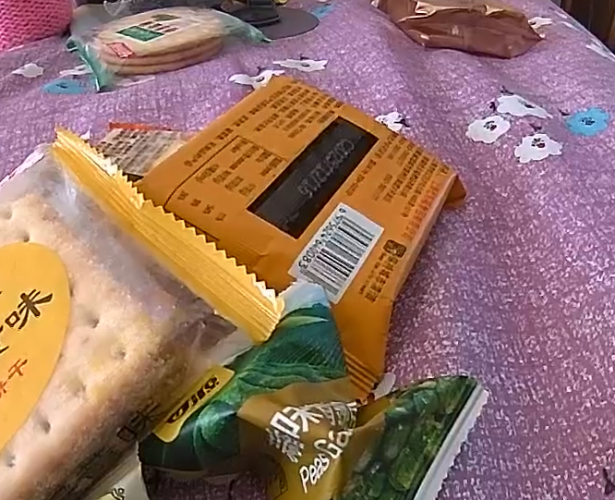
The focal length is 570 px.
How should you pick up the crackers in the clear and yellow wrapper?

Gently, so they don't crumble.

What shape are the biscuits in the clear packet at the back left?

They are round and flat.

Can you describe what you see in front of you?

Several packaged snacks are lying on a purple cloth patterned with white and blue flowers. In front there are crackers in a clear and yellow wrapper, a green packet and an orange packet with a barcode. More packets lie farther back, near a pink textured object.

Identify the one closer to the camera: the big cracker packet at pixel (x=4, y=392) or pixel (x=174, y=98).

The big cracker packet at pixel (x=4, y=392).

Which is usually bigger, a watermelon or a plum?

A watermelon is usually much bigger than a plum.

Which is at a greater distance from the camera, pixel (x=283, y=430) or pixel (x=319, y=143)?

Pixel (x=319, y=143).

Along the viewing direction, how far away is the green pea packet at pixel (x=355, y=475)? Roughly is fine.

About 93 millimetres.

